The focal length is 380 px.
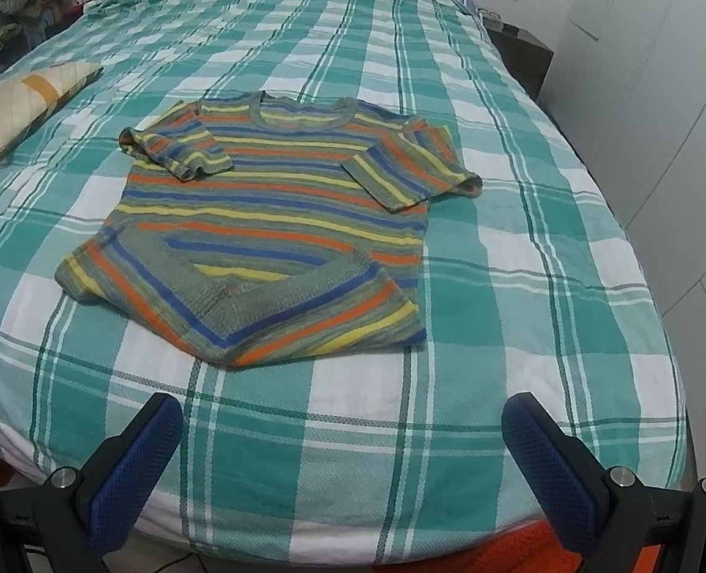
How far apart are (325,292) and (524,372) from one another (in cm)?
19.4

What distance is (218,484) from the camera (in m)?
0.25

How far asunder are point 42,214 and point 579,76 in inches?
82.45

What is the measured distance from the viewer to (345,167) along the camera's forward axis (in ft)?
1.48

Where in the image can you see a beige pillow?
(11, 111)

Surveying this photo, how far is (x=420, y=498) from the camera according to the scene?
259mm

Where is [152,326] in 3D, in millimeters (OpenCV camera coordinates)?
(-164, 34, 278)

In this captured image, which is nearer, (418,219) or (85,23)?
(418,219)

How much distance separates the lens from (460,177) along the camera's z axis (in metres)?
0.44

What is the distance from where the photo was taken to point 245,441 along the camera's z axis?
257 mm

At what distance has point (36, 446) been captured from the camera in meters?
0.24

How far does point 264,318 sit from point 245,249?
10.2cm

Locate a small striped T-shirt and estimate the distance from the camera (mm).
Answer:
(274, 215), 393 mm

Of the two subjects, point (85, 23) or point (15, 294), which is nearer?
point (15, 294)

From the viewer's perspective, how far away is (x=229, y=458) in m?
0.25

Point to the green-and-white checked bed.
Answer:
[519, 246]

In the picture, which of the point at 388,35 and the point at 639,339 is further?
the point at 388,35

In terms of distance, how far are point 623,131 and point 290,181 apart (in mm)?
1485

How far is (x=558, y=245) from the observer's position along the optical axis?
1.377ft

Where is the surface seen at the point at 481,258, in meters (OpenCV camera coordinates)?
(0.139, -0.030, 0.394)
